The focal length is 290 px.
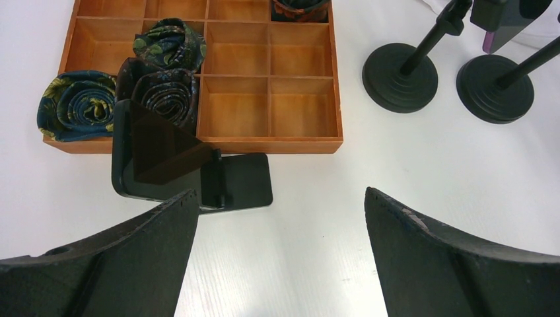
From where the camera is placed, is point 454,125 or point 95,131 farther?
point 454,125

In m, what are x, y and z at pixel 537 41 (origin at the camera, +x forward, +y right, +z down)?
(0.453, 0.404, -0.189)

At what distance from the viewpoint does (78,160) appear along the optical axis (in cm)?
36.2

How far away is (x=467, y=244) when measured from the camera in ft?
0.25

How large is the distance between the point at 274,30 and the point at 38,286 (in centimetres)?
40.1

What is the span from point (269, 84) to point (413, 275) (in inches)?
11.99

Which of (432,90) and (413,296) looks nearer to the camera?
(413,296)

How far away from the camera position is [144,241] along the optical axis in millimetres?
90

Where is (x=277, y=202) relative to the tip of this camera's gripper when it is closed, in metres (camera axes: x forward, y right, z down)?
(0.217, -0.007, 0.037)

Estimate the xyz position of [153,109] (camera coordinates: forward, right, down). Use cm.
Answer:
(35.2, -16.2, -6.1)

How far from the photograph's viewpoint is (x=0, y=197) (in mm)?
343

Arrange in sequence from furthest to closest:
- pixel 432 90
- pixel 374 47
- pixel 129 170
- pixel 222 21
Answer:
pixel 374 47
pixel 432 90
pixel 222 21
pixel 129 170

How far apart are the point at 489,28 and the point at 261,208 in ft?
0.96

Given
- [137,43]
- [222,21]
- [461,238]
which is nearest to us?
[461,238]

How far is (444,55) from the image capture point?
448 millimetres

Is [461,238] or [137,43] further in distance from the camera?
[137,43]

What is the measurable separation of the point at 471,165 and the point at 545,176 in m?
0.11

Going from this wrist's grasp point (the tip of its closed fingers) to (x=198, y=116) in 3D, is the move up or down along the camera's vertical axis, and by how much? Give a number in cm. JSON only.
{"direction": "up", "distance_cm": 6.9}

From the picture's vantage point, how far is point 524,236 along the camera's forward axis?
1.229 feet

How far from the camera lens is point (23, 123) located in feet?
1.21

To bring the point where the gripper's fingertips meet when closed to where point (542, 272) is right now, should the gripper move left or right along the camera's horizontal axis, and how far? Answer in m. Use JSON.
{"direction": "right", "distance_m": 0.044}

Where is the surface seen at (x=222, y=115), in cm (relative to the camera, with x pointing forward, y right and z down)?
(38.9, -8.4, -5.9)

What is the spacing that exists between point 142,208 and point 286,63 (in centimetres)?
27.8

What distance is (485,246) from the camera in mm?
74

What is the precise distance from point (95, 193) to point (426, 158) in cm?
43.7

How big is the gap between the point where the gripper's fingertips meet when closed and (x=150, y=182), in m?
0.11

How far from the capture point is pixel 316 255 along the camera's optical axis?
351mm
